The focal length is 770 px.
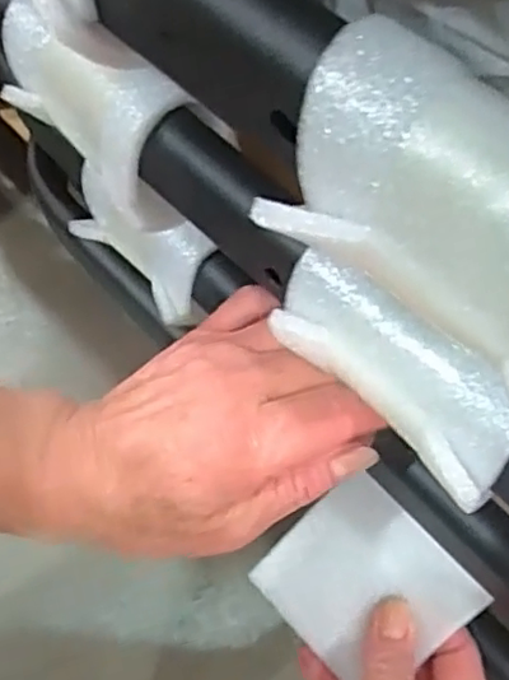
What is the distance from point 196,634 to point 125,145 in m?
0.334

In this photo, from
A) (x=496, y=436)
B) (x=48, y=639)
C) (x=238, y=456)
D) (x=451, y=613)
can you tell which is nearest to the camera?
(x=496, y=436)

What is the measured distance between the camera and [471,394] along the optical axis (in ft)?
0.643

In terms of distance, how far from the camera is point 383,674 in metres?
0.292

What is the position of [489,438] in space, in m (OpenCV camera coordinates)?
(0.061, 0.026, 0.193)

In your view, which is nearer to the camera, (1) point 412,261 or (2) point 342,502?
(1) point 412,261

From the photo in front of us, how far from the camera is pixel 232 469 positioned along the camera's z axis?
0.775ft

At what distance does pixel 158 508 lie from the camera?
0.798 feet

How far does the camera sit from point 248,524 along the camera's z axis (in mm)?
251

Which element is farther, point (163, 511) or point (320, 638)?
point (320, 638)

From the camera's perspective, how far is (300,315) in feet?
0.733

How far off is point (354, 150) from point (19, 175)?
66.2cm

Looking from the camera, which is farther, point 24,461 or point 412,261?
point 24,461

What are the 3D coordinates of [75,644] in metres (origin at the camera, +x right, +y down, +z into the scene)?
(-0.113, 0.193, 0.479)

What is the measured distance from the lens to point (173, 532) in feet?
0.814

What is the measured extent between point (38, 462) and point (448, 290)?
6.30 inches

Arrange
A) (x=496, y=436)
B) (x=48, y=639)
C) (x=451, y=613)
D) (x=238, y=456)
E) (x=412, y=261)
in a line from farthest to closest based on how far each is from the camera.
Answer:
(x=48, y=639)
(x=451, y=613)
(x=238, y=456)
(x=496, y=436)
(x=412, y=261)

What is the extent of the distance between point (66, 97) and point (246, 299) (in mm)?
96

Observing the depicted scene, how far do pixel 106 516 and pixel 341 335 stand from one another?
10.1 centimetres

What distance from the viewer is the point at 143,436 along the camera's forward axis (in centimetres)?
25.0

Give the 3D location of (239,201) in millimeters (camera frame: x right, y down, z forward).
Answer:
(-4, -44, 252)

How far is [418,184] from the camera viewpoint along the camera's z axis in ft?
0.448
